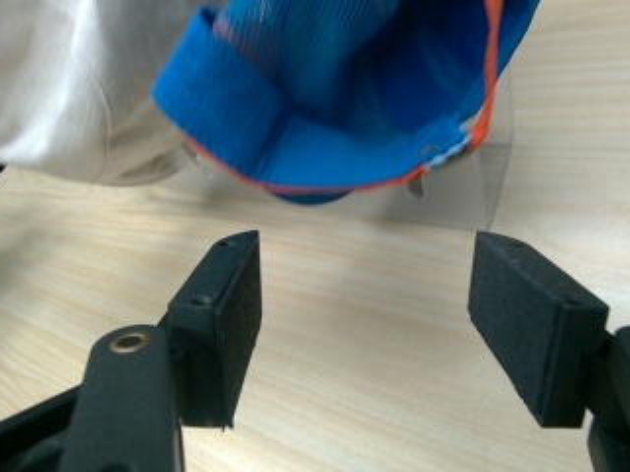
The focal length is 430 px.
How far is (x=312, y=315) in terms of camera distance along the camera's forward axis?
0.253 meters

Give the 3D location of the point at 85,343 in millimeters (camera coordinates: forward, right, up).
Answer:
(319, -168, -79)

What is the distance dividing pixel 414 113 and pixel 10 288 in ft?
1.314

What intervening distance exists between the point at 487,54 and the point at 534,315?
0.116m

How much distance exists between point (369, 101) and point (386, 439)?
0.509 ft

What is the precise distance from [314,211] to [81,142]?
144mm

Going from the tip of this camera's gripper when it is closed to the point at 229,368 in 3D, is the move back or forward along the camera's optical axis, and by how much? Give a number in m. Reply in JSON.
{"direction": "back", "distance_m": 0.036}

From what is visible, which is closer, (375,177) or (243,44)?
(243,44)

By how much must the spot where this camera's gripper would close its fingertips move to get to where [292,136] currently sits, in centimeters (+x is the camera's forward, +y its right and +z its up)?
(4.8, -2.1, 4.3)

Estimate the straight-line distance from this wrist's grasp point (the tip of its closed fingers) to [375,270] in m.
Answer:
0.142

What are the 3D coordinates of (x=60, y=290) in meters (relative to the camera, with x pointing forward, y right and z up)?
(0.364, -0.213, -0.045)

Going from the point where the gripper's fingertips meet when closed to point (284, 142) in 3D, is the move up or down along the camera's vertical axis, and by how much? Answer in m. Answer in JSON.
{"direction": "up", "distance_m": 0.041}

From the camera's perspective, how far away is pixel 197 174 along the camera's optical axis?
1.048 feet

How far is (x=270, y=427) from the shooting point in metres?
0.229

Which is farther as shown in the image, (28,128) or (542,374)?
(28,128)

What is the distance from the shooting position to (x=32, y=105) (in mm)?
199

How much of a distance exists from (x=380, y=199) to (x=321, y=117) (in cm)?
10.1

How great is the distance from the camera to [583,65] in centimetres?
26.5

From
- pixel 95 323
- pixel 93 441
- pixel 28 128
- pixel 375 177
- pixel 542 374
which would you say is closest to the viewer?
pixel 93 441

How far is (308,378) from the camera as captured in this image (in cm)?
23.5

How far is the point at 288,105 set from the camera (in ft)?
0.507

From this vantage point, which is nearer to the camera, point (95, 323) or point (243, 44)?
point (243, 44)

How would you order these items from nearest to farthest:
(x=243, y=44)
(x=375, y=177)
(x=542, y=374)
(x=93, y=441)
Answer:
(x=93, y=441) < (x=542, y=374) < (x=243, y=44) < (x=375, y=177)

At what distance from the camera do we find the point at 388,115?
166 millimetres

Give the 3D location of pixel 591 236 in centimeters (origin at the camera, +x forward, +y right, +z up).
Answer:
(21.1, 14.1, -0.1)

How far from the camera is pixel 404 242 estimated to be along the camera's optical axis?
25.2cm

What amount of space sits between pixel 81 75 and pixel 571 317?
200 mm
